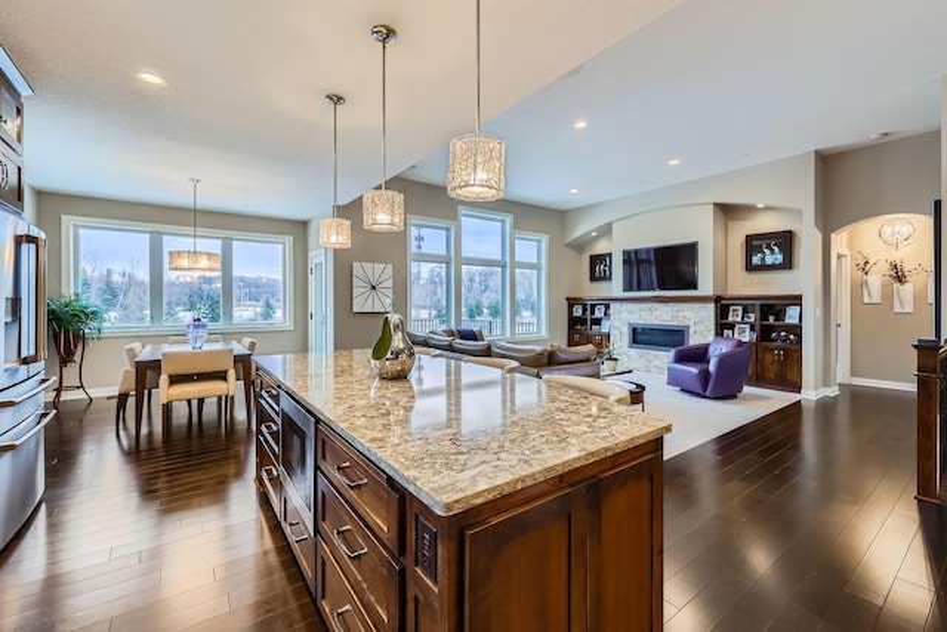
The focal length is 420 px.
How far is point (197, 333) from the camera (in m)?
4.879
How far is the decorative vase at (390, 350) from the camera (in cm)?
214.5
